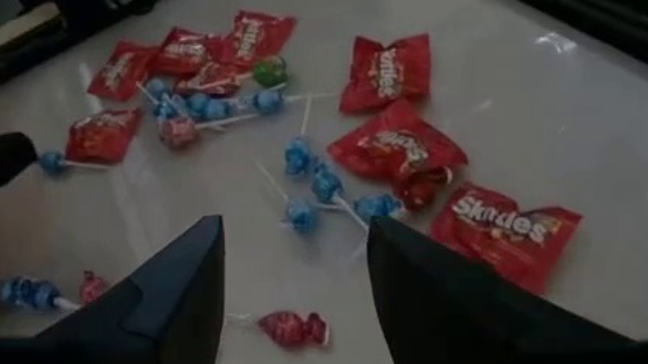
With respect to the fingers, the red packet @ 514,239 is located on the right.
The gripper, to aim squarely at the red packet @ 514,239, must move in the image down.
For the fingertips to be even with the red packet @ 514,239, the arm must advance 15.1 centimeters.
